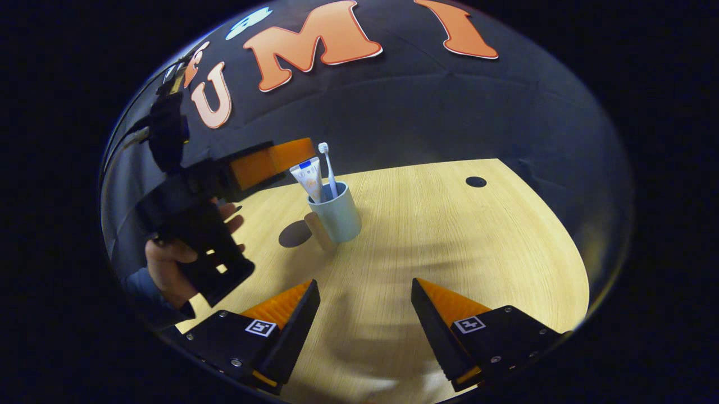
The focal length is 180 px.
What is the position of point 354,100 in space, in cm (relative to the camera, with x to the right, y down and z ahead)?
(-1.5, -30.3, 37.6)

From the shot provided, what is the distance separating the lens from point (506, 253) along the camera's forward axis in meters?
0.19

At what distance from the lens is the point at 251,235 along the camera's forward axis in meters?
0.43

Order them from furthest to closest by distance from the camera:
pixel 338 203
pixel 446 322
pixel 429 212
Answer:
pixel 429 212 > pixel 338 203 > pixel 446 322

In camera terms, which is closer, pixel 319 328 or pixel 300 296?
pixel 300 296

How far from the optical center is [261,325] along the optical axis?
6.6 cm

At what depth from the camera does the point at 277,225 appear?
44.1 centimetres

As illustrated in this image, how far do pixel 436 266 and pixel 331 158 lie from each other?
1.513 feet

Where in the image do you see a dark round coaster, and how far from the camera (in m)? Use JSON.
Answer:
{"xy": [295, 232], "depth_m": 0.390}

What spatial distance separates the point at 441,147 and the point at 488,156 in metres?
0.16

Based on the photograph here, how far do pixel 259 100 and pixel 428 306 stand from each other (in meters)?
0.63

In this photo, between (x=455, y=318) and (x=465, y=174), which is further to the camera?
(x=465, y=174)

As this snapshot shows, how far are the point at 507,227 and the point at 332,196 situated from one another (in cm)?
32.5

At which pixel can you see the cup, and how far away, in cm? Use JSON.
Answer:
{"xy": [338, 216], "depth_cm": 29.3}

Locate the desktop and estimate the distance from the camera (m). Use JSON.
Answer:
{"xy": [449, 235], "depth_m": 0.261}

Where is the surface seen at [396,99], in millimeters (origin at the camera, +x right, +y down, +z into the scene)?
(86, -296, 359)

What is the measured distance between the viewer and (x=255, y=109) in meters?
0.41

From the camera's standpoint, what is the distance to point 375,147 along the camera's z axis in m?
0.48

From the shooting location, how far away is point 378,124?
425 millimetres

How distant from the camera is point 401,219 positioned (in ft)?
1.08
